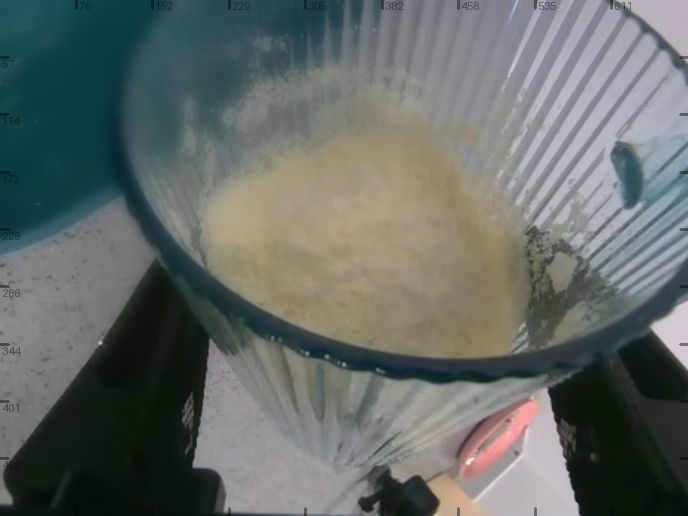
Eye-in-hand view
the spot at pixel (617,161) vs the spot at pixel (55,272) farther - the spot at pixel (55,272)
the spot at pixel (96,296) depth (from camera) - 24.8 cm
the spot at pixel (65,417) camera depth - 6.9 cm
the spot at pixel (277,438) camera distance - 44.6 cm
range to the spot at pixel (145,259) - 25.3 cm
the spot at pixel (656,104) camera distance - 9.2 cm
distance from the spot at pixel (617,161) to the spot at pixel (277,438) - 41.3 cm
